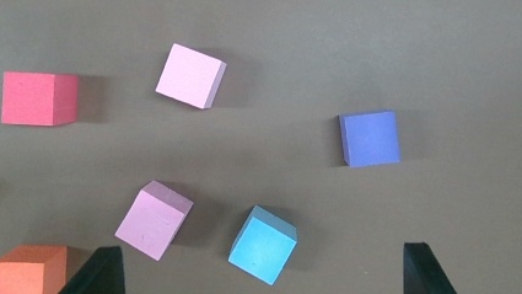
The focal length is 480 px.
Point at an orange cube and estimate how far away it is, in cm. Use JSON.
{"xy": [28, 274], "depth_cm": 54.4}
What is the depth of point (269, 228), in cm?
55.4
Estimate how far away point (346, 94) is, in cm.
61.6
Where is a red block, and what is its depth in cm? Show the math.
Pixel: (37, 99)
Edges: (38, 124), (41, 74)
Span in the image = √((41 − 38)² + (124 − 74)²) = 50 px
Actual span ≈ 5.8 cm
Distance from the camera = focal length × actual span ÷ span in the image = 480 × 5.8 ÷ 50 = 55.7 cm
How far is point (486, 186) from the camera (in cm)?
61.7
